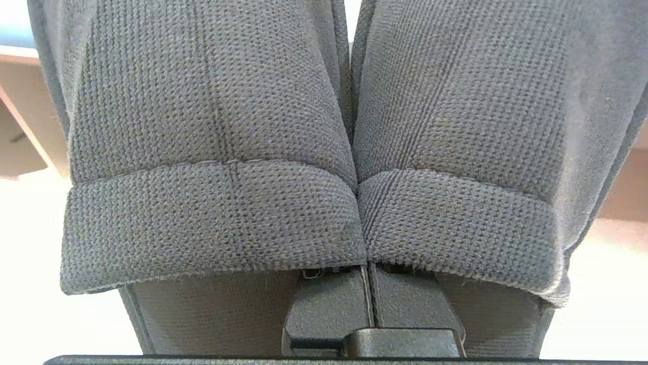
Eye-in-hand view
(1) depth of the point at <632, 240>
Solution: Roughly 0.948 metres
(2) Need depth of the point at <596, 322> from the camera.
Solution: Roughly 0.770 metres
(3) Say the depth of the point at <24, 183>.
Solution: Roughly 0.869 metres
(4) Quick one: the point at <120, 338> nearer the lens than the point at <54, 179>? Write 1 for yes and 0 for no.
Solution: 1
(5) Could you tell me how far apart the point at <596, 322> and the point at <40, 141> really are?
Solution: Roughly 1.401 metres
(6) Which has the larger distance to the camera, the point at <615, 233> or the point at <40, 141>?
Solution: The point at <615, 233>
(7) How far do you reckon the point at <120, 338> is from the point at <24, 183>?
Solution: Roughly 0.537 metres
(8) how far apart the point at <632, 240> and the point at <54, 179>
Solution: Roughly 1.644 metres
